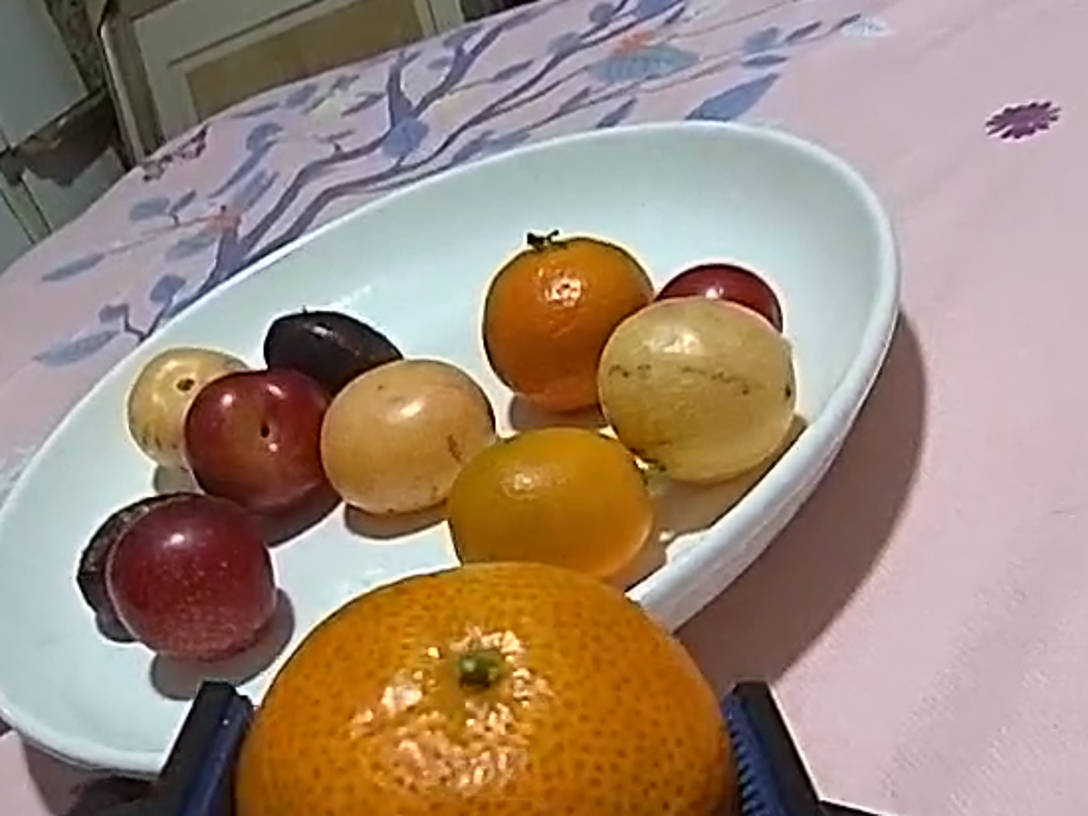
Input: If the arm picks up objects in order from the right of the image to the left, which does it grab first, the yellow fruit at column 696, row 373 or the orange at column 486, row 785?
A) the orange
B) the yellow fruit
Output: B
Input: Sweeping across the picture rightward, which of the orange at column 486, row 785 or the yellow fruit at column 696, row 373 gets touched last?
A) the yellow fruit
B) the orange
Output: A
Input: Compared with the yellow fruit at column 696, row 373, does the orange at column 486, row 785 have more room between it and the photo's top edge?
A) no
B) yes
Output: B
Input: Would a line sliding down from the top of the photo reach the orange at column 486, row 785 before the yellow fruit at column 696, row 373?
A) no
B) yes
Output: A
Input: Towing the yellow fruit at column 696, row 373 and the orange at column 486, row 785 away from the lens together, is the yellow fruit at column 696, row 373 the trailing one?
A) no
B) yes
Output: A
